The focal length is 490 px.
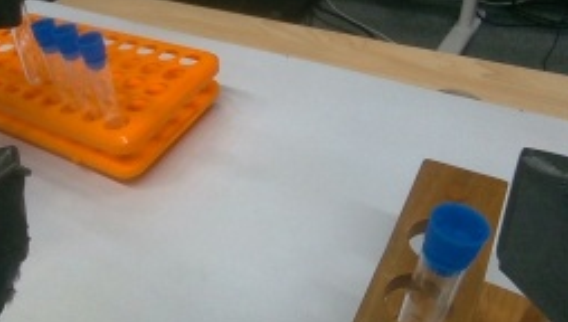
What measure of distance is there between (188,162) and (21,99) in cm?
13.9

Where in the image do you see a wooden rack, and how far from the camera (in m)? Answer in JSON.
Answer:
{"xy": [457, 191], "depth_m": 0.218}

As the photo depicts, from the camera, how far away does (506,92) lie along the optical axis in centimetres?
44.9

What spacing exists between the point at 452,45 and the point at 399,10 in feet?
1.199

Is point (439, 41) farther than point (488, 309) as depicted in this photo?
Yes

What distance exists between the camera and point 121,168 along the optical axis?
32.7cm

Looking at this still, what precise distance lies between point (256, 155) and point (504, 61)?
4.751ft

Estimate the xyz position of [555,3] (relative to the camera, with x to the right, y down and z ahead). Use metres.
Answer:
(0.962, -0.569, 1.869)

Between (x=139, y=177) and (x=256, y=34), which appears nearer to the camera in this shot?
(x=139, y=177)

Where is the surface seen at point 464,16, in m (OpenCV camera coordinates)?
(0.584, -0.477, 1.676)

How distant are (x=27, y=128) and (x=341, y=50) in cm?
31.6

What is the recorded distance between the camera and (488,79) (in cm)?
46.6

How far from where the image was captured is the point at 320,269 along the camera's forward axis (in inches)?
11.46

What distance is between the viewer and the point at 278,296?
278 mm

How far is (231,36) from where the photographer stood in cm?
54.5

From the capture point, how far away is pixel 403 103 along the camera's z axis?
408mm

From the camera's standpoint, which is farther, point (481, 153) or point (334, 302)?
point (481, 153)

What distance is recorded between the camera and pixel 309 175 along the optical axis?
0.349 m
